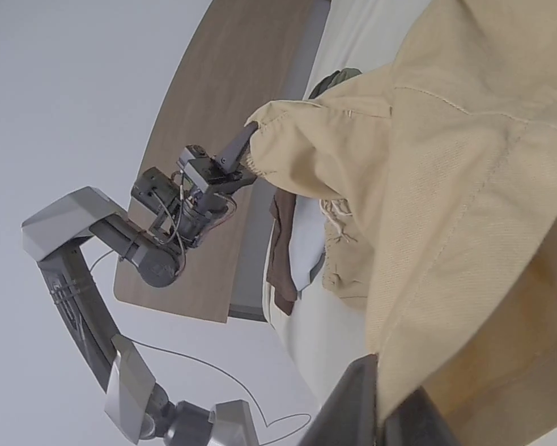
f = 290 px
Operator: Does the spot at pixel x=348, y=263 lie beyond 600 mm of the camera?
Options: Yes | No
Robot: No
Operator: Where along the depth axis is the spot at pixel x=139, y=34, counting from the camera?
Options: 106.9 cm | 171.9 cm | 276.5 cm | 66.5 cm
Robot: 106.9 cm
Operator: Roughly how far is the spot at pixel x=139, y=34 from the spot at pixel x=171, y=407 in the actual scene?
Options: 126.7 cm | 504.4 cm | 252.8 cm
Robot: 126.7 cm
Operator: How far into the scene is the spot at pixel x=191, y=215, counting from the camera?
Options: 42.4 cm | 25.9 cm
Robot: 42.4 cm
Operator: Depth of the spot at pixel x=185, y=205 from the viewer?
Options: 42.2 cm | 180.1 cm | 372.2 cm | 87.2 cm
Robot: 42.2 cm
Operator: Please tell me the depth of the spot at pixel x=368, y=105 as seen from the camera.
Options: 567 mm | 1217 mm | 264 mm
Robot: 264 mm
